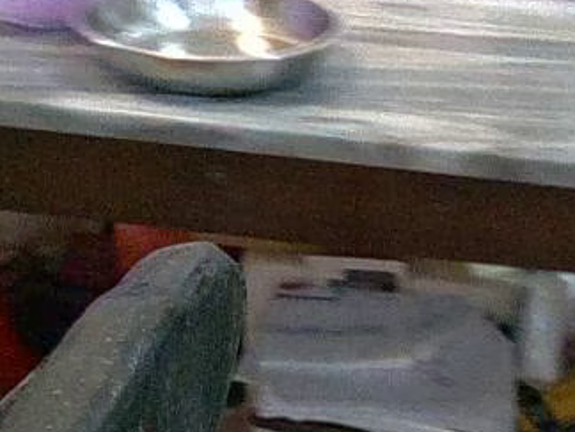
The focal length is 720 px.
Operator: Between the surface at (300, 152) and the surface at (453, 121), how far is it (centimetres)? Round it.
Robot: I get 9 centimetres.
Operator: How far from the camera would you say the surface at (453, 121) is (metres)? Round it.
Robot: 0.40 metres.
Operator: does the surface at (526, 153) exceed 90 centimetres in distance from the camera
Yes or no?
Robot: no
